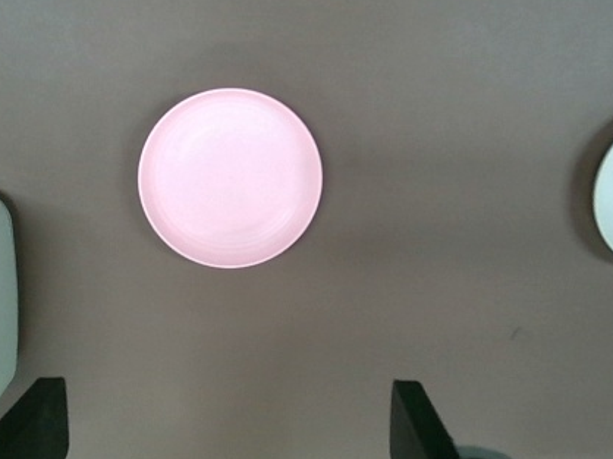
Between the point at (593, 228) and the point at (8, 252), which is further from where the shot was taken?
The point at (593, 228), by depth.

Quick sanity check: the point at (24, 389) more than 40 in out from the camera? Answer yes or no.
No.

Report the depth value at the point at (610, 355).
About 30.3 in.

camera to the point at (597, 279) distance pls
Around 29.0 in.

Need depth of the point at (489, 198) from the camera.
27.0 in from the camera.

